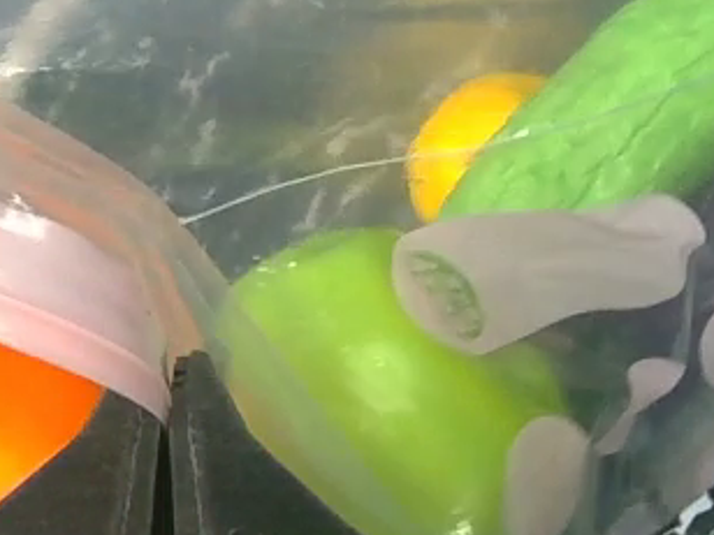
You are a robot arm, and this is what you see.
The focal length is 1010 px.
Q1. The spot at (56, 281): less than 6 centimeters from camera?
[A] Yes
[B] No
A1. B

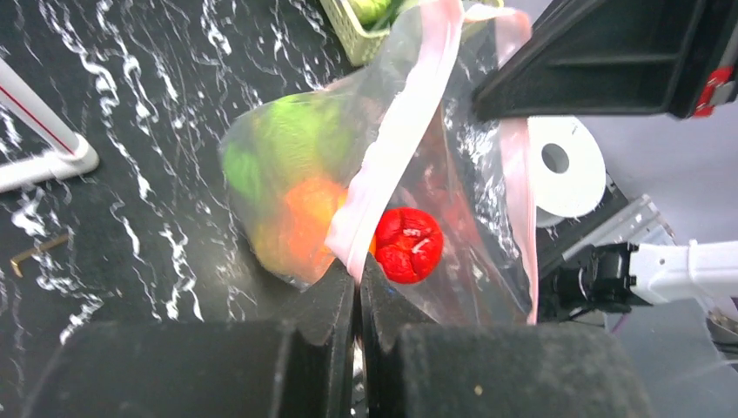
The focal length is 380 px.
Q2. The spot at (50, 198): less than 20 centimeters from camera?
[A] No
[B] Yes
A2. A

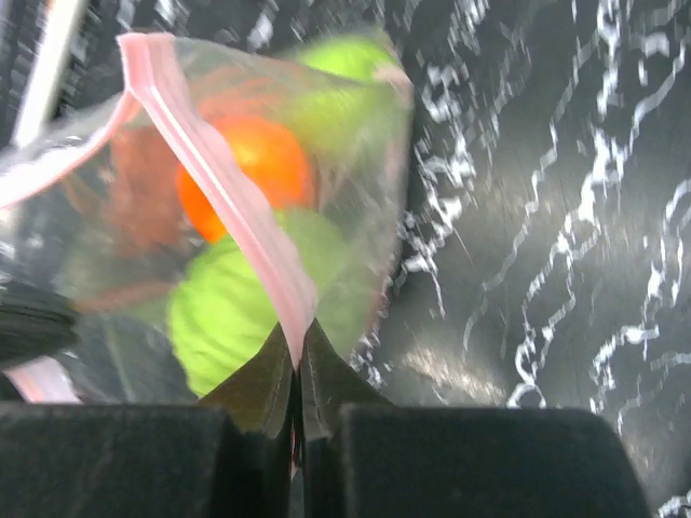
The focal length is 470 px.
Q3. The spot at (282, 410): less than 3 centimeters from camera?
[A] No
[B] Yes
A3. A

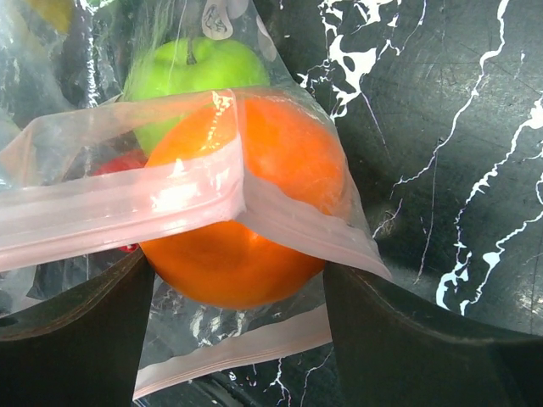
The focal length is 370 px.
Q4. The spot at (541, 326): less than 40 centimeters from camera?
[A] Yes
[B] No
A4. A

